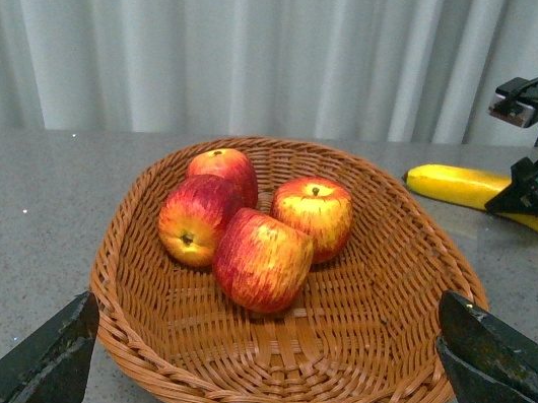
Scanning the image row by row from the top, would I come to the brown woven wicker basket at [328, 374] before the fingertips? no
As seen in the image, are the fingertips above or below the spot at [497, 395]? above
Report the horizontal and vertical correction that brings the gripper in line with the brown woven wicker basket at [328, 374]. right 54 millimeters / down 139 millimeters
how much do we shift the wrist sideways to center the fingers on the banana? right 258 millimeters
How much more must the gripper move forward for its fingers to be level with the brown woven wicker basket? 86 millimeters
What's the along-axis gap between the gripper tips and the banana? 334 millimeters
